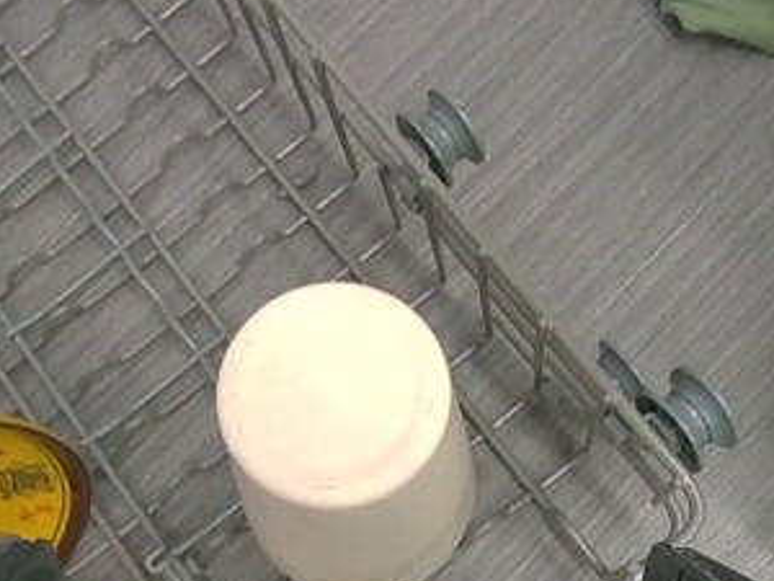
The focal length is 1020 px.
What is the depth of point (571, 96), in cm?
41.1
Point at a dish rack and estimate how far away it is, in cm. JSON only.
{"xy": [45, 148], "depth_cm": 42.9}
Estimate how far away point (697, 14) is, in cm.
39.6
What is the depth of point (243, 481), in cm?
27.0
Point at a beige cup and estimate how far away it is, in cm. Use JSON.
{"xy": [344, 432], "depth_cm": 25.5}
